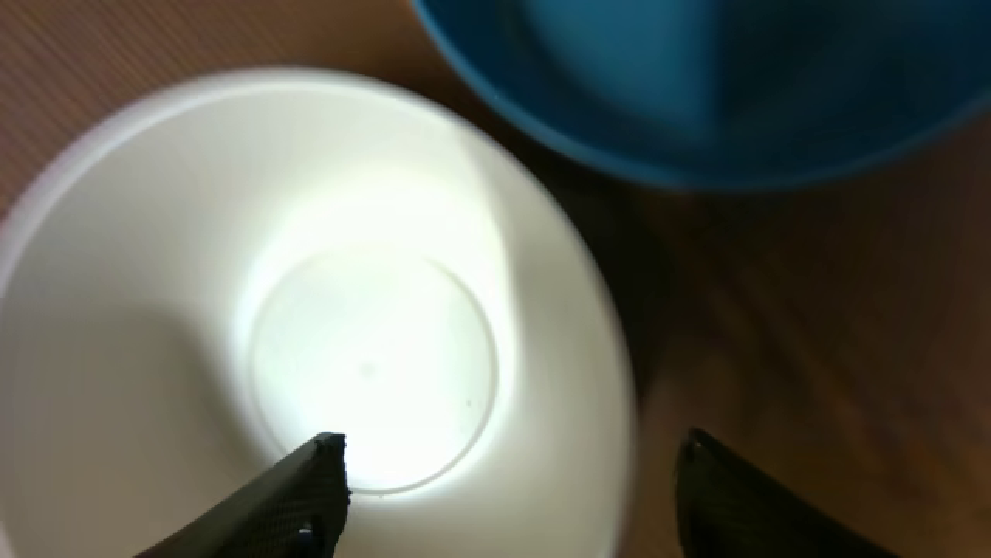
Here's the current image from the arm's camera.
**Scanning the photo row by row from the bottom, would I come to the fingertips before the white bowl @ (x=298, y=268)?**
Yes.

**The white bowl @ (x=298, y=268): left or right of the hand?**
Left.

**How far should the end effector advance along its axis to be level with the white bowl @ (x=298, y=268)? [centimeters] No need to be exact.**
Roughly 9 centimeters.

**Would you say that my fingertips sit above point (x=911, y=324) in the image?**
No.

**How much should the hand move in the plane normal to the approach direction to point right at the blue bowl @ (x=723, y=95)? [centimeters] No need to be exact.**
8 centimeters right, 5 centimeters up.

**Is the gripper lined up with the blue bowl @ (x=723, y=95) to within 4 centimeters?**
No.

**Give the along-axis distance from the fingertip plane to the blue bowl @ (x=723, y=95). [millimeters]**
Roughly 112 millimeters.

